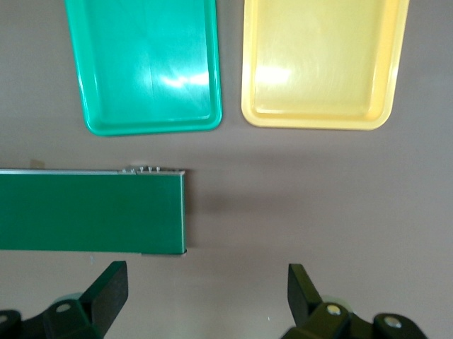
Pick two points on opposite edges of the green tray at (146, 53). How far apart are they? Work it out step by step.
Actual size ≈ 24.9 cm
Edges: (77, 68), (218, 60)
Apparent size = sqrt((218 - 77)^2 + (68 - 60)^2) = 141 px
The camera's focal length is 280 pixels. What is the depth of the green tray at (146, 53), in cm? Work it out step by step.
Distance = focal length * actual size / apparent size = 280 * 24.9 / 141 = 49.4 cm
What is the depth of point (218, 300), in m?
0.603
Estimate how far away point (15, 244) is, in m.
0.502
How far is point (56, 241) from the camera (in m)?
0.500
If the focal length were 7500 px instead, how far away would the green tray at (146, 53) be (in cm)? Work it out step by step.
Distance = focal length * actual size / apparent size = 7500 * 24.9 / 141 = 1324.5 cm
